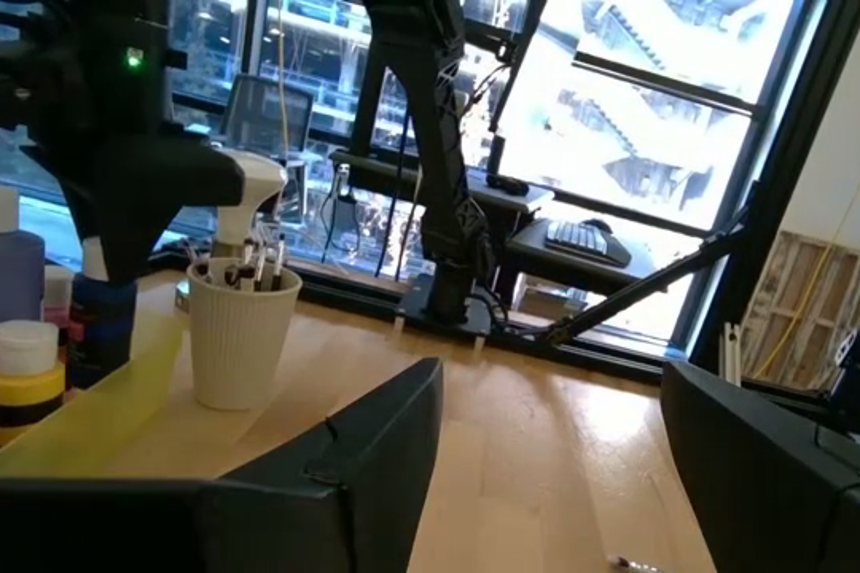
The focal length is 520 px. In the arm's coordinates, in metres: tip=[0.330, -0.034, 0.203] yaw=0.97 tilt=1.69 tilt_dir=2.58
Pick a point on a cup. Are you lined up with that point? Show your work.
Cup: at (241, 338)
Where the gripper would land if lowered straight down: below the picture
Offset right in the picture: about -0.183 m
Offset up in the picture: about 0.270 m
Picture right, in the arm's axes = (cos(yaw), sin(yaw)) = (cos(0.97), sin(0.97)) = (0.565, 0.825)
Picture up, in the arm's axes = (-sin(yaw), cos(yaw)) = (-0.825, 0.565)
Move = offset right * picture right + offset up * picture up = -0.183 * (0.565, 0.825) + 0.270 * (-0.825, 0.565) = (-0.326, 0.002) m
New position = tip + move = (0.330, -0.034) + (-0.326, 0.002) = (0.004, -0.032) m
Distance to move = sqrt((-0.326)^2 + 0.002^2) = 0.326 m
Lined up (within 0.02 m)? 0.326 >= 0.02, so no
